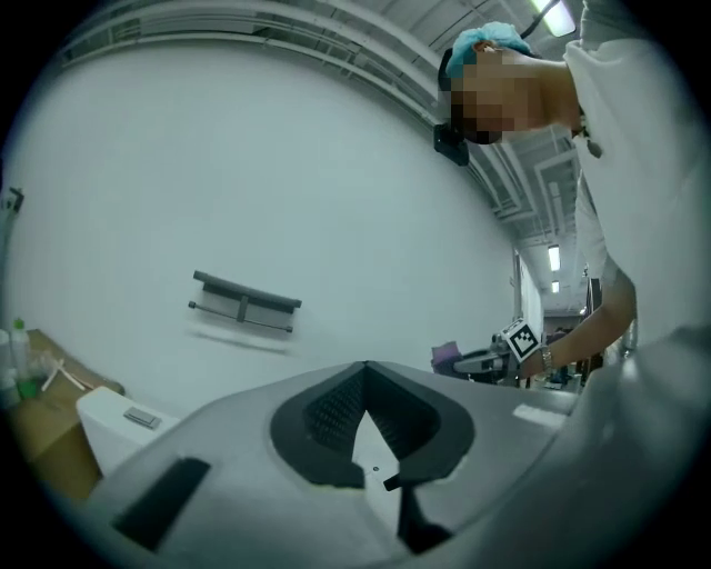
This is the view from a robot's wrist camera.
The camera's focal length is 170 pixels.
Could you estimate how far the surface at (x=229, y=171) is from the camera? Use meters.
about 0.440 meters
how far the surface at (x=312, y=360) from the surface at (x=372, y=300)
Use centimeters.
about 32.3 centimeters
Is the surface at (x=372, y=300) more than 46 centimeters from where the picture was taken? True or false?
true
